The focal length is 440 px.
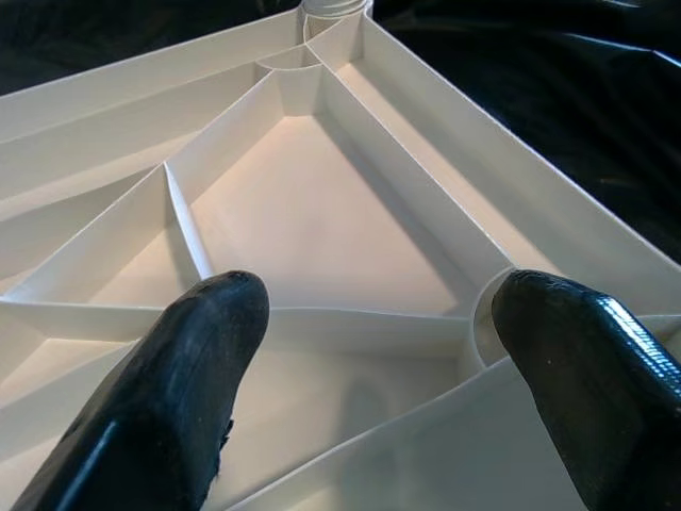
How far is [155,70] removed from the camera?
0.24 meters

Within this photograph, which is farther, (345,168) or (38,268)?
(345,168)

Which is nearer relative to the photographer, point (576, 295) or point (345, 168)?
point (576, 295)

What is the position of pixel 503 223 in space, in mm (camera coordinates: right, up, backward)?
(66, 14, -181)

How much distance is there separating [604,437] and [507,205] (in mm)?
132

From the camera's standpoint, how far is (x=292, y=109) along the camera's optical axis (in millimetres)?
242

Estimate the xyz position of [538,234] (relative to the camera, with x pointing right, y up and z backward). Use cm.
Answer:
(7.8, 0.9, -17.3)

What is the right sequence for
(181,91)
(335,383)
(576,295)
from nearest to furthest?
1. (576,295)
2. (335,383)
3. (181,91)

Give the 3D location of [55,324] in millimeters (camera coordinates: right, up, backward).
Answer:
(-111, -26, -162)

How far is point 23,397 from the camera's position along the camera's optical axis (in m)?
0.15

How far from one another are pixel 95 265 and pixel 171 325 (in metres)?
0.13

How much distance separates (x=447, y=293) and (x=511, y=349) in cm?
6.1

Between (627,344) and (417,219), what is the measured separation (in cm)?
12.3

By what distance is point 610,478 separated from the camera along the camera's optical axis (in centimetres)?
6.3

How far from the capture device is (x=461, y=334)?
0.432ft

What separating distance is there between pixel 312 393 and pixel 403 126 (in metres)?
0.15

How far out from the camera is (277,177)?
213mm

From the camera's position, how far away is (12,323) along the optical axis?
15.6cm

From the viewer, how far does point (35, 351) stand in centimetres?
16.4

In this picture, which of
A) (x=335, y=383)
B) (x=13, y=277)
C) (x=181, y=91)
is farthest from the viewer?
(x=181, y=91)

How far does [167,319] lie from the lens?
69mm

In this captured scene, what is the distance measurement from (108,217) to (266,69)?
0.12 m
